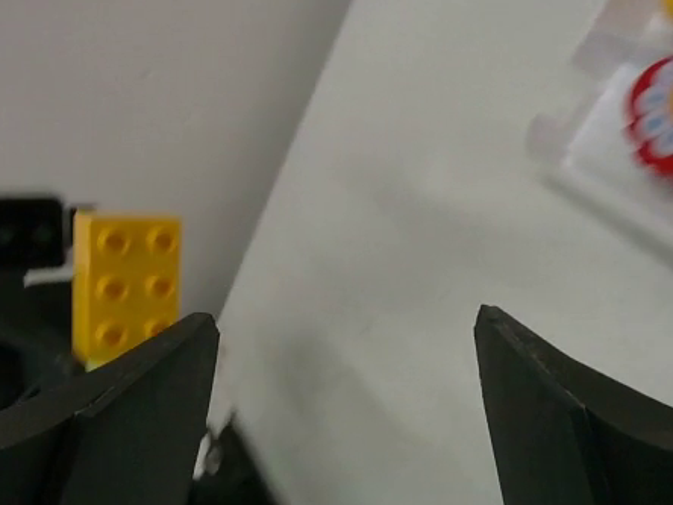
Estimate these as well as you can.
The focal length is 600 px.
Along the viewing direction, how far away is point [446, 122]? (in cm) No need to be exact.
46 cm.
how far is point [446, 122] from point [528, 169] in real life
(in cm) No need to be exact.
11 cm.
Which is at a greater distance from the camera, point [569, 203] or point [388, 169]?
Point [388, 169].
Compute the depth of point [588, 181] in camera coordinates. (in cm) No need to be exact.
33 cm.
